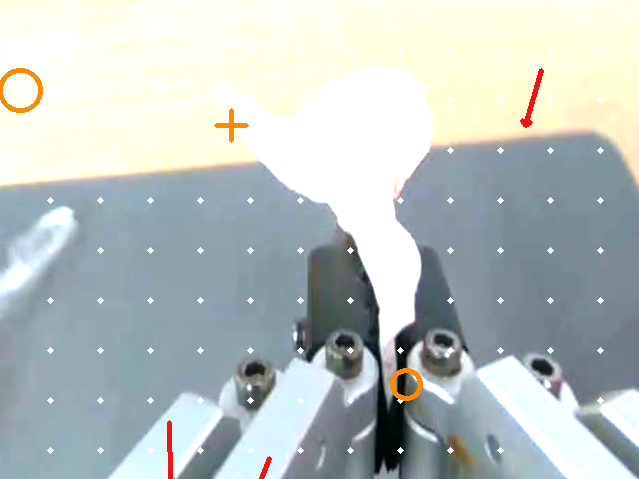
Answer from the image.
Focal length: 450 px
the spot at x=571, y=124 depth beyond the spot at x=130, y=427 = 6 cm
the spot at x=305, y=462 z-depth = 7 cm
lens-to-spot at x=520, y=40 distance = 27 cm
